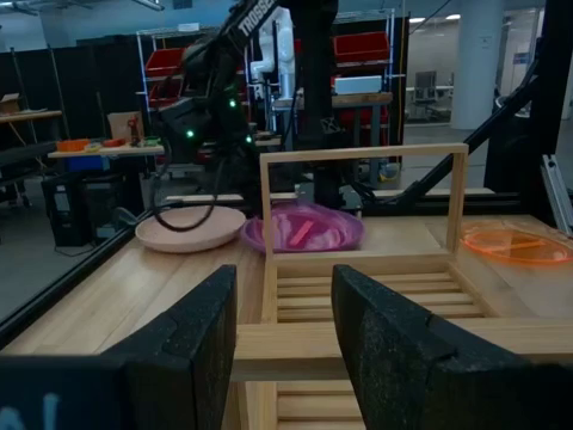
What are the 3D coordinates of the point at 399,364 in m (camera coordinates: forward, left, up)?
(0.070, -0.020, -0.027)

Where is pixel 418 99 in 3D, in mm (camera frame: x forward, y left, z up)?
(4232, -1390, 1224)

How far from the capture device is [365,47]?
302.0 centimetres

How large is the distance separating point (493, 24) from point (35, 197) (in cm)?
530.1

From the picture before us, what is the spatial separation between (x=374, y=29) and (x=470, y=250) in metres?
3.206

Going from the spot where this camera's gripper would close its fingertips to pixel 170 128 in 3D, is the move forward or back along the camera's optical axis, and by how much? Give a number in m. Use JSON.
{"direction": "forward", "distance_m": 0.392}

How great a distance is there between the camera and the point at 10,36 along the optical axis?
4.159 m

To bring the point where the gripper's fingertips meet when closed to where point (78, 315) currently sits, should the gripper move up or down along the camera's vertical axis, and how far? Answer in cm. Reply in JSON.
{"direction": "down", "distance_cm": 10.4}

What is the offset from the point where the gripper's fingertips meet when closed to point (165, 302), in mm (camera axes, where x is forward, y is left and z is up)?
(370, 156, -92)

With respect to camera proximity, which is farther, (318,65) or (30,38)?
(30,38)

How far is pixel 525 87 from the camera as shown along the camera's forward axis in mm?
676

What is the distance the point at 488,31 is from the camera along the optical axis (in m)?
3.975

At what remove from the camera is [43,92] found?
4.046 meters

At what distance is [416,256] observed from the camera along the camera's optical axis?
1.754ft

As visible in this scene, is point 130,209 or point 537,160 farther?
point 130,209

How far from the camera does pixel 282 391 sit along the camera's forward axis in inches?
13.08

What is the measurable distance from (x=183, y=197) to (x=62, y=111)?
3.826 m

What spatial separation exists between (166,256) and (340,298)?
564 mm

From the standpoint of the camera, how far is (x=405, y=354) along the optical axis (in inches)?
2.69

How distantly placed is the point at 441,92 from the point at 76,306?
4.397 meters

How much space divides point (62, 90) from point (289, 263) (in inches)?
177.70

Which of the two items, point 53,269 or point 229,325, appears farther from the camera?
point 53,269

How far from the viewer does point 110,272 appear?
568 millimetres

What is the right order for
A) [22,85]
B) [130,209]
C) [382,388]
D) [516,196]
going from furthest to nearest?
[22,85], [130,209], [516,196], [382,388]

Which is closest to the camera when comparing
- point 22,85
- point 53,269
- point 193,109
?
point 193,109

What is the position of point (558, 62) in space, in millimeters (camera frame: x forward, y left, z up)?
(652, -432, 243)

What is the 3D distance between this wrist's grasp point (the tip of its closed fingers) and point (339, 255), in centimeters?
44.5
